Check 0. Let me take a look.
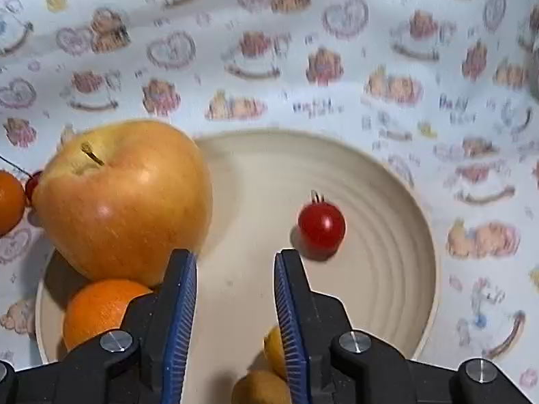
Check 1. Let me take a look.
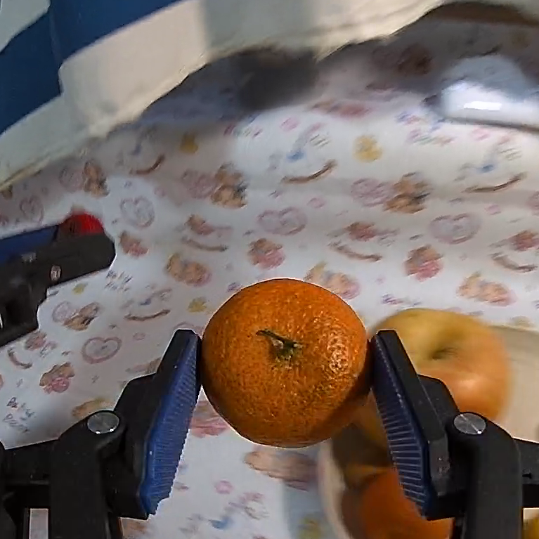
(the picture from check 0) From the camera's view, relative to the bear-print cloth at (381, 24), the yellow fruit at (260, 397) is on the left.
